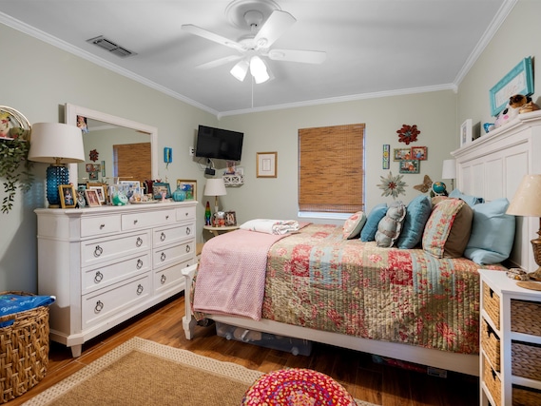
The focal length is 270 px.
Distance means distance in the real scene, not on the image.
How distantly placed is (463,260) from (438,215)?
0.31 m

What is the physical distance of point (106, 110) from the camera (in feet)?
8.66

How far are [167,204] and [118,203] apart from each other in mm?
471

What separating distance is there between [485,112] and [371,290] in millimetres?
1968

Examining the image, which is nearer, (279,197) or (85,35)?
(85,35)

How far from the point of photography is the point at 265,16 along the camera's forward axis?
1952 mm

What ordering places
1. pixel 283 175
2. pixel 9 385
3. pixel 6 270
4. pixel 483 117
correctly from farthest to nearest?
pixel 283 175 → pixel 483 117 → pixel 6 270 → pixel 9 385

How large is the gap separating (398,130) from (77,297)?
12.7ft

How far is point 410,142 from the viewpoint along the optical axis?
3548 millimetres

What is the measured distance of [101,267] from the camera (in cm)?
208

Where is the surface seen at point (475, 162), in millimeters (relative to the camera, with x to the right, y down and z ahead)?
(1753, -351, 2405)

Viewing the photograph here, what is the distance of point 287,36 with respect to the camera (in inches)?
88.0

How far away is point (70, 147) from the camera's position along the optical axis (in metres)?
1.94

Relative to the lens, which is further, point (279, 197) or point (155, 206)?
point (279, 197)

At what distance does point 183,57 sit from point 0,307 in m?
2.42

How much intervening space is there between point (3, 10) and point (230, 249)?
2.35 meters

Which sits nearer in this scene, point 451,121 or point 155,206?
point 155,206

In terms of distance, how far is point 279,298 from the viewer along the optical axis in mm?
1897

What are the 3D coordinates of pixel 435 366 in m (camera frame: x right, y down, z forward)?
(0.97, 0.96, 1.64)

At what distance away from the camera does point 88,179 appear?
2.40 m

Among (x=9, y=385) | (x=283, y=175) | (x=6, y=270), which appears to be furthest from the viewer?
(x=283, y=175)

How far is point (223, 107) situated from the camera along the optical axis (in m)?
4.21

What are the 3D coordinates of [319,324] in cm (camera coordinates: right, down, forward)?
(32, 81, 181)
